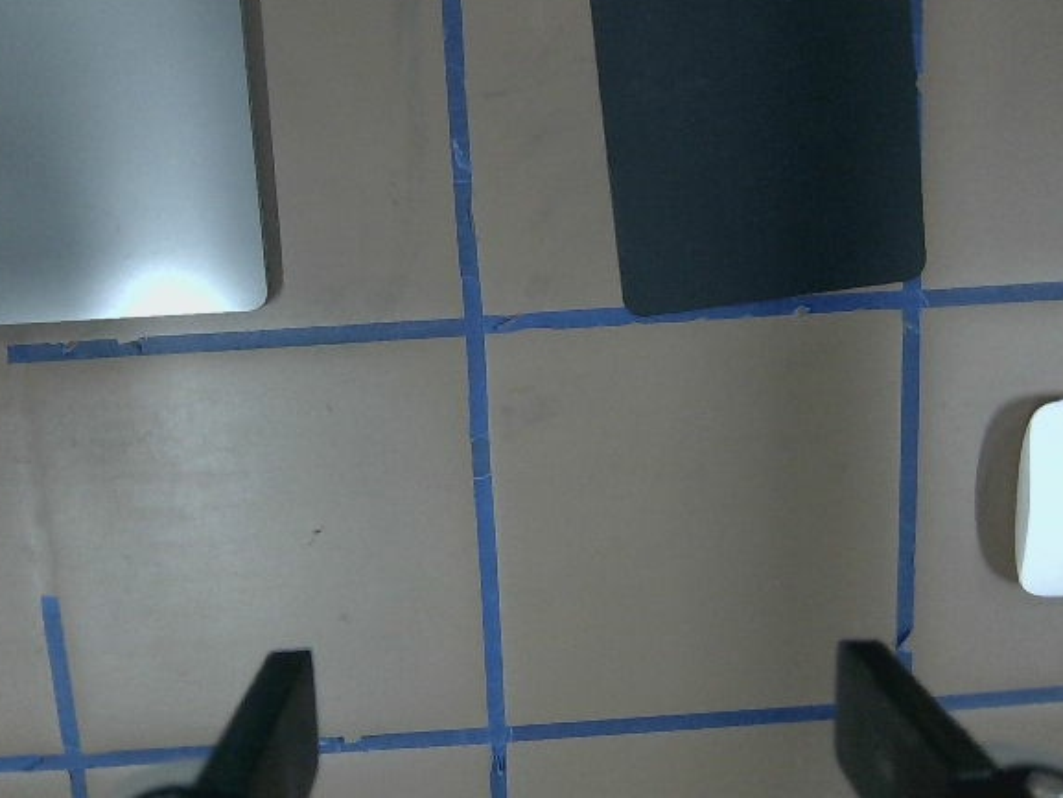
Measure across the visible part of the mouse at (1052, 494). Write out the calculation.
Physical span ≈ 11.4 cm
Opposite edges: (1052, 400), (1052, 598)
Span in the image = 598 - 400 = 198 px
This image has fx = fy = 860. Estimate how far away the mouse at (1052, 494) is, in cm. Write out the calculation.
Distance = focal length * physical span / span in the image = 860 * 11.4 / 198 = 49.5 cm
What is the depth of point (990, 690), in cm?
50.3
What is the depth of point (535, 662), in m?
0.492
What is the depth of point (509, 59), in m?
0.440
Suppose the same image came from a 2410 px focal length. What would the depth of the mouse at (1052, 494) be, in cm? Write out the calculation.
Distance = focal length * physical span / span in the image = 2410 * 11.4 / 198 = 138.8 cm
